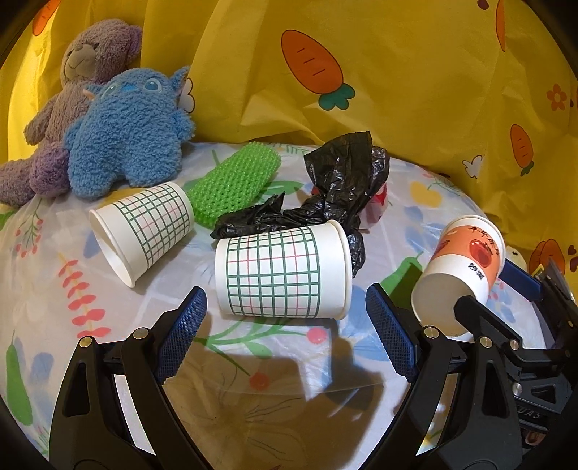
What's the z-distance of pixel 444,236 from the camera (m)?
0.140
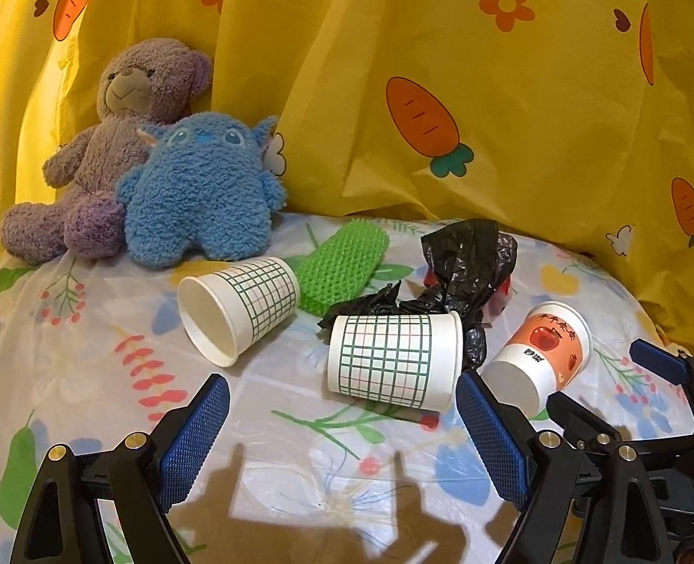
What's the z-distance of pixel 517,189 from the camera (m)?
0.387
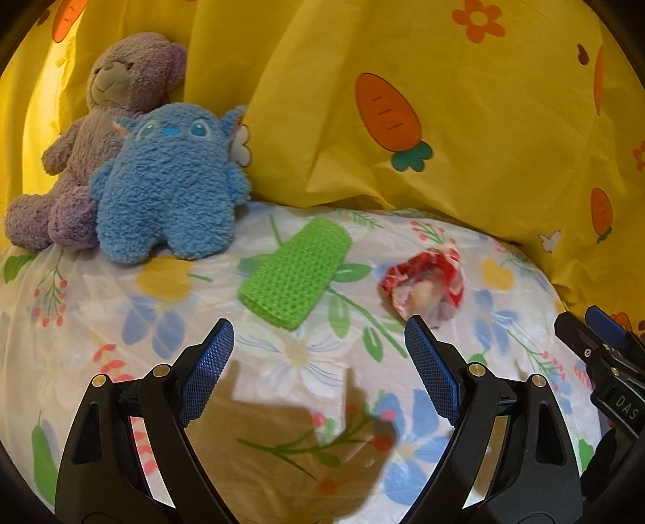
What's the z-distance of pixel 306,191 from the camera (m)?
0.280
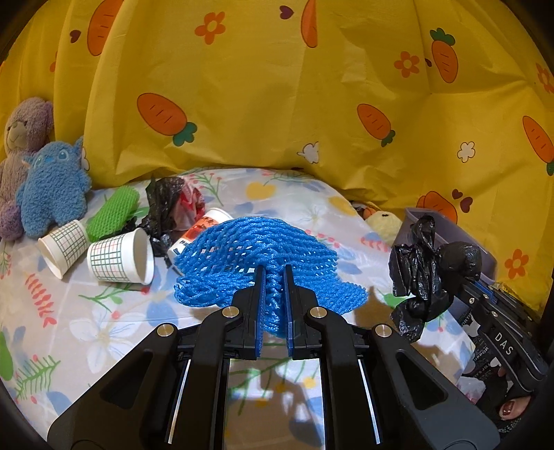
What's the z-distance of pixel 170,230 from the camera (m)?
0.266
